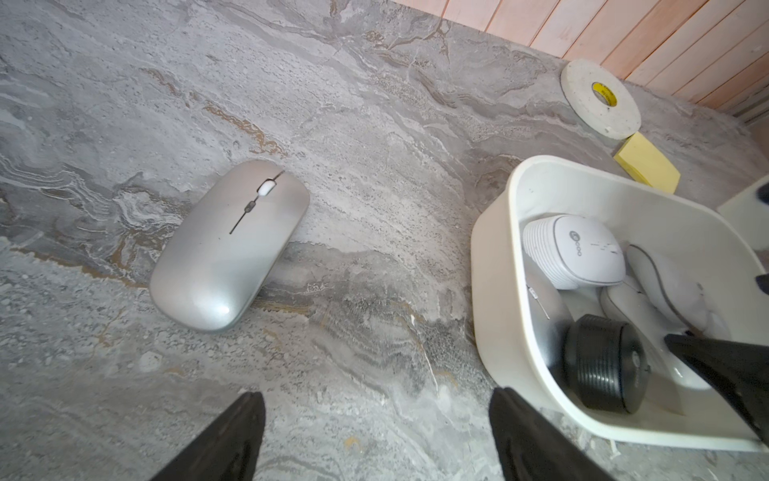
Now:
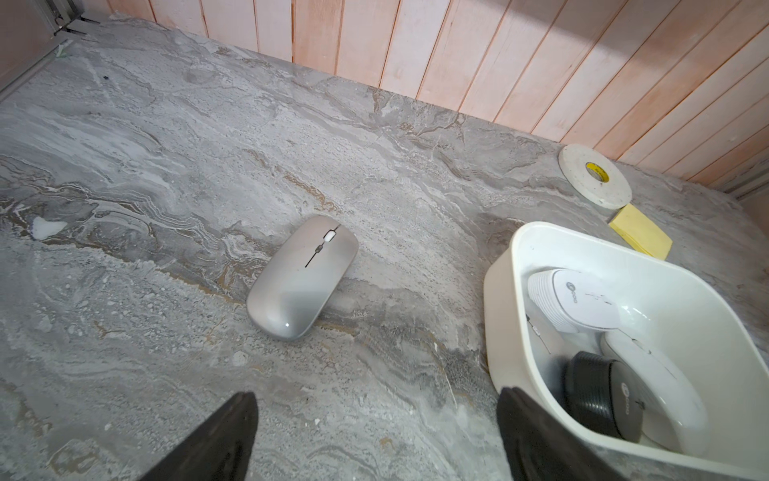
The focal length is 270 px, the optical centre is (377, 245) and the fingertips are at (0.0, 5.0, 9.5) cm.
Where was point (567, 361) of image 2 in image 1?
[568, 326]
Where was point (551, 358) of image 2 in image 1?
[549, 324]
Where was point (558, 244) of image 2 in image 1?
[563, 184]
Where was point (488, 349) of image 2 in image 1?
[475, 319]
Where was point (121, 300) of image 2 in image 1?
out of view
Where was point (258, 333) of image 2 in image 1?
[175, 325]
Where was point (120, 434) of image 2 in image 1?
out of view
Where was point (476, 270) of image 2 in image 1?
[462, 222]
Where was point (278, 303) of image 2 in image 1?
[198, 282]
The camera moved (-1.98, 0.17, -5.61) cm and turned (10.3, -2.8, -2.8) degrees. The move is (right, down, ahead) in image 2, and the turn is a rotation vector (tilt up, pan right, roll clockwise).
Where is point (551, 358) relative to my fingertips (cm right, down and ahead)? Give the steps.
In image 1: (549, 324)
Lens distortion: small, but non-square pixels can throw off triangulation
Depth by eye ≈ 23.0 cm
Right of the camera ≈ 14.8 cm
Down from the camera ≈ 9.0 cm
Offset = (right, down, depth) - fingertips = (14.8, 9.0, 23.0) - (0.0, 5.0, 9.5) = (14.8, 4.0, 13.5) cm
Between the fingers? no
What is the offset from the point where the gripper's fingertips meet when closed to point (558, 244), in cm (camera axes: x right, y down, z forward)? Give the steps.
In image 1: (563, 184)
Lens distortion: small
Without the rotation = (563, 184) rotated by (-10.3, 2.8, 2.8) degrees = (581, 242)
Parallax in x = 581 - 558 = 23 px
Pixels from centre = 581 - 377 = 204 px
Depth = (focal length · move right - pixels from centre · move ahead) / parallax = (270 · (-1.98) - 204 · (-5.61)) / 23 = (-534.6 - (-1144.44)) / 23 = 609.84 / 23 = 26.5 cm
Right of the camera = (x - centre x) · depth / focal length = (558 - 377) · 26.5 / 270 = 17.8 cm
Down from the camera = (y - centre y) · depth / focal length = (244 - 245) · 26.5 / 270 = -0.1 cm
Offset = (right, down, depth) - fingertips = (17.8, -0.1, 26.5) - (0.0, 5.0, 9.5) = (17.8, -5.1, 17.0) cm
Between the fingers? no
